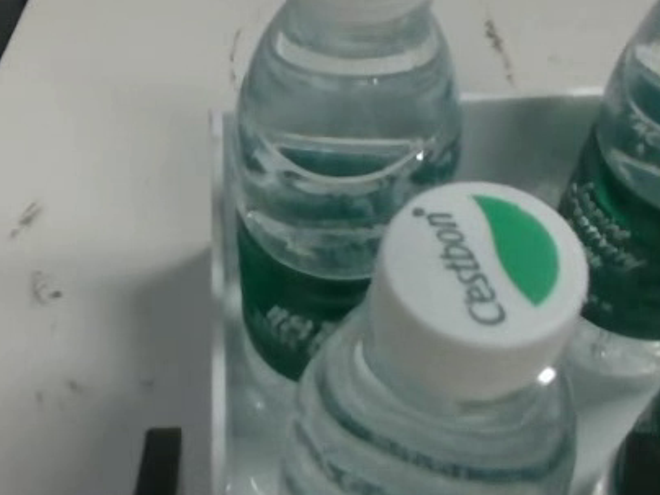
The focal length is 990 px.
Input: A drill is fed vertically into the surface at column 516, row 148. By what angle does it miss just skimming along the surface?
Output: 2°
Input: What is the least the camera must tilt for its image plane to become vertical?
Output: 54°
